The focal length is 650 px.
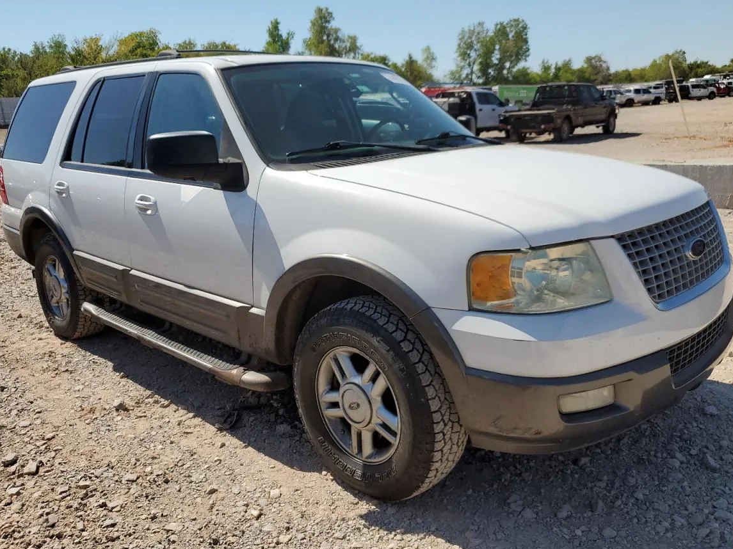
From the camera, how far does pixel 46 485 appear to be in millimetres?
3232

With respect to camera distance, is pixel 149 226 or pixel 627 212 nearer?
pixel 627 212

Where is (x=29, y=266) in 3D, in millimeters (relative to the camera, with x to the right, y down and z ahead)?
(-4063, -97, 7794)

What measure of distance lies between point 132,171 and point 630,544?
129 inches

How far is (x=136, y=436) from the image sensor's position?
372cm

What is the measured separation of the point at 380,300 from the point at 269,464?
117 centimetres

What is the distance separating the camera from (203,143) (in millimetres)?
3048

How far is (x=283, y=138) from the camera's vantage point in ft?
11.0

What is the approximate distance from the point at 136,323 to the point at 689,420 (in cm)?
339

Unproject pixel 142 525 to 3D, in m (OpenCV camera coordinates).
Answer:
(-1.00, 1.12, 2.91)

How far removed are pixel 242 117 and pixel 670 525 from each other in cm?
271

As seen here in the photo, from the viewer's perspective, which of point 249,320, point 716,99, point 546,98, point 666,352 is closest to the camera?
point 666,352

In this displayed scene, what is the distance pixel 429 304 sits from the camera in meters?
2.51

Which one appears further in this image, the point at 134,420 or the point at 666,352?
the point at 134,420

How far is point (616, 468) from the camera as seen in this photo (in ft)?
10.3

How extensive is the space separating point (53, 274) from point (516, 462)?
12.7 ft

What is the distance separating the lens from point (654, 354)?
2526mm

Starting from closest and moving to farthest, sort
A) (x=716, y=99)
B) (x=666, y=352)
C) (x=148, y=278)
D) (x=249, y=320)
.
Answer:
(x=666, y=352) < (x=249, y=320) < (x=148, y=278) < (x=716, y=99)

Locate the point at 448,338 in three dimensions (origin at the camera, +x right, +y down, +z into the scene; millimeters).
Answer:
(309, 240, 2476)

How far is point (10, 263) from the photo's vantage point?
8.09 meters

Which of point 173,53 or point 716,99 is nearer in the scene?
point 173,53

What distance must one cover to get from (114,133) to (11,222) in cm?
185

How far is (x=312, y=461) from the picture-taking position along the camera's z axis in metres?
3.38
